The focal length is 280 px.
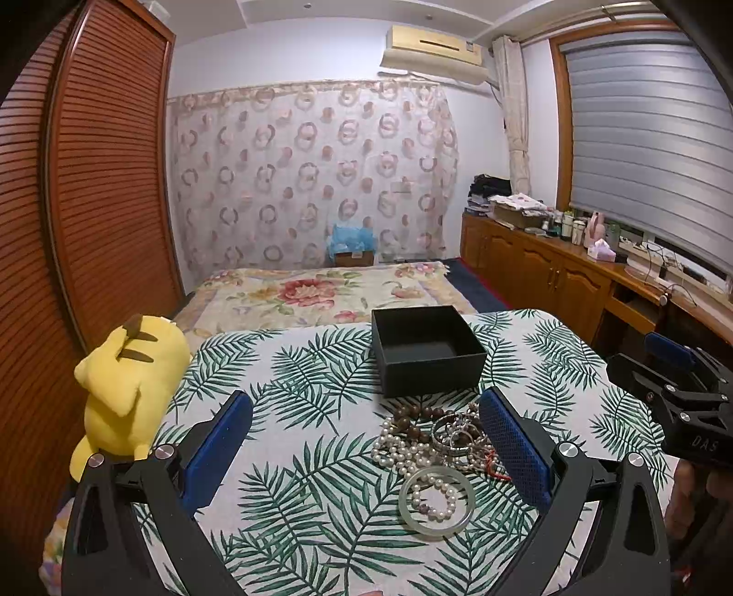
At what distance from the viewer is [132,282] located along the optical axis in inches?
30.57

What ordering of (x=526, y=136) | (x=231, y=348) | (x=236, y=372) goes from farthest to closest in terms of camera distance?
(x=526, y=136) → (x=231, y=348) → (x=236, y=372)

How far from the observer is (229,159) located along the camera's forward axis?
1.732 metres

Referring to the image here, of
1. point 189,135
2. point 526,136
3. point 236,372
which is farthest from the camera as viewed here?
point 526,136

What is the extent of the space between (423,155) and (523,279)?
1240 mm

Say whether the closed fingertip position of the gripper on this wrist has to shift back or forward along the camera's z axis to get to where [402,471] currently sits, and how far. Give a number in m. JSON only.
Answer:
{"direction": "forward", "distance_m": 0.107}

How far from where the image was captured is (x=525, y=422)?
0.080 m

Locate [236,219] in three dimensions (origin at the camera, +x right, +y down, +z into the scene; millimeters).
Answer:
(-1013, -724, 1956)

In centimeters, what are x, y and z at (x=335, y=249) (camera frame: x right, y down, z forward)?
(-23.9, -48.4, 212.8)

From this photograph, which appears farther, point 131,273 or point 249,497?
point 131,273

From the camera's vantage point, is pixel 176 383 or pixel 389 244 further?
pixel 389 244

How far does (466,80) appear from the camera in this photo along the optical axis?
1.705 metres

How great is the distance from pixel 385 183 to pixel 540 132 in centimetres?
137.9

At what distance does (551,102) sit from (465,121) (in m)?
0.792

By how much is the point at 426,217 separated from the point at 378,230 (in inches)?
16.33

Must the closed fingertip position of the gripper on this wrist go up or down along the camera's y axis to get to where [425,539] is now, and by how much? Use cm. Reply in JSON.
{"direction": "down", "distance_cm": 15.7}

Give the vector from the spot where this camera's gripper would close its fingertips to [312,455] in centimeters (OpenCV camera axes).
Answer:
(-5.4, 11.2, 12.8)

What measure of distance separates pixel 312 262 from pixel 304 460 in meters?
2.101

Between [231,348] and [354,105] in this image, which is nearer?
[231,348]

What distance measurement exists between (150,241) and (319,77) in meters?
1.737

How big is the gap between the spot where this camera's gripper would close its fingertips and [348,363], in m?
0.267

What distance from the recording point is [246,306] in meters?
1.145

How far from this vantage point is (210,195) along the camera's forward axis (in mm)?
1821

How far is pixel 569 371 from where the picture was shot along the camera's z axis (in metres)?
0.354

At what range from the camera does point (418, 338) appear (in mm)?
433

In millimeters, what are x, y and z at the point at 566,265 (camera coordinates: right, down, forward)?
(1105, -256, 1254)

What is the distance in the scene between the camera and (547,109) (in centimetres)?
139.1
